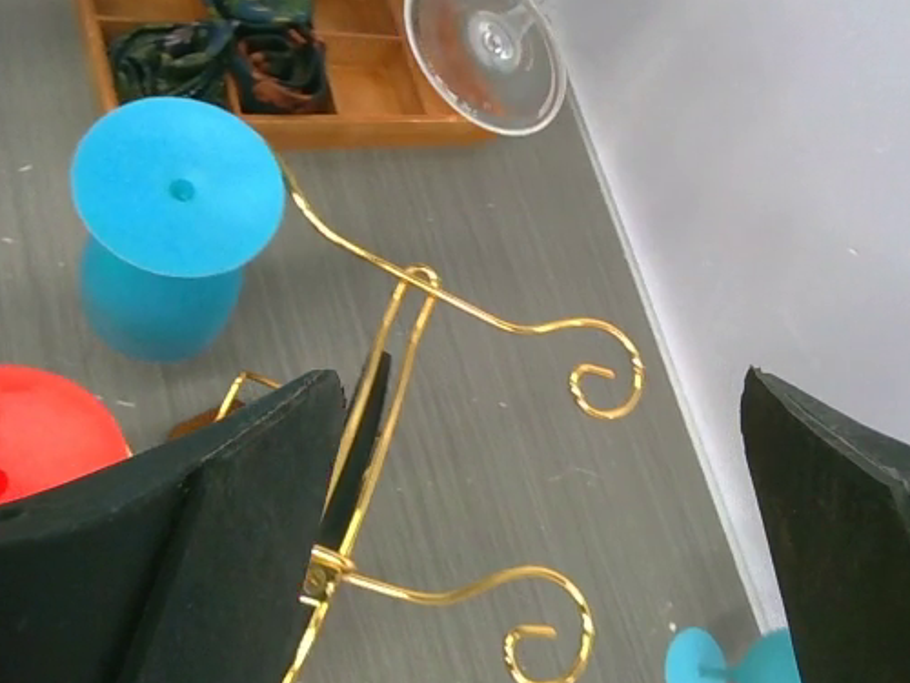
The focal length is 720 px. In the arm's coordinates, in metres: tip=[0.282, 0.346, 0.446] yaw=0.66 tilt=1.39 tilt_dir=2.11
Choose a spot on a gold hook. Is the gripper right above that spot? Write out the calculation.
Gold hook: at (343, 565)
Spot straight below the gripper: (178, 574)
Offset right in the image ≈ 0.013 m
Offset up in the image ≈ -0.021 m
Image right, in the arm's axes = (cos(yaw), sin(yaw)) = (cos(0.66), sin(0.66)) = (0.790, 0.613)
Image up, in the arm's axes = (-sin(yaw), cos(yaw)) = (-0.613, 0.790)
Move = offset right × image right + offset up × image up = 0.013 × (0.790, 0.613) + (-0.021) × (-0.613, 0.790) = (0.023, -0.009) m
New position = tip + move = (0.282, 0.346) + (0.023, -0.009) = (0.305, 0.337) m
Length of the move = √(0.023² + (-0.009)²) = 0.025 m
Lined up (within 0.02 m)? 0.025 ≥ 0.02, so no
